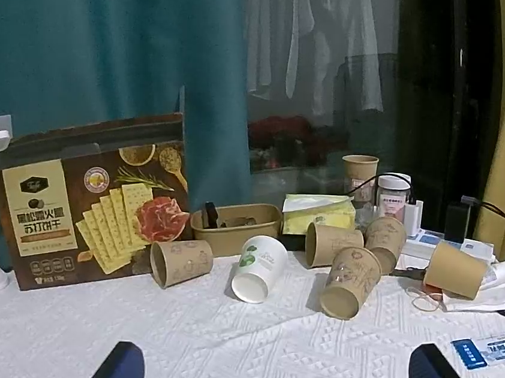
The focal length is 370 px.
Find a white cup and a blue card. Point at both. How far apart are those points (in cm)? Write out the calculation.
White cup: pixel (260, 266), depth ≈ 52.6 cm
Blue card: pixel (490, 352), depth ≈ 39.3 cm
Offset in the image plane ≈ 31.1 cm
Depth offset = 52.6 - 39.3 = 13.3 cm
Total distance = sqrt(offset in the image plane^2 + depth offset^2) = sqrt(31.1^2 + 13.3^2) = 33.8 cm
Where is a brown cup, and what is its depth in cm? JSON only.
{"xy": [349, 281], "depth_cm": 47.2}
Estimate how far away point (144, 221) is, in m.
0.595
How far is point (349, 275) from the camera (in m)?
0.478
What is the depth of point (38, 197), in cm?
51.5
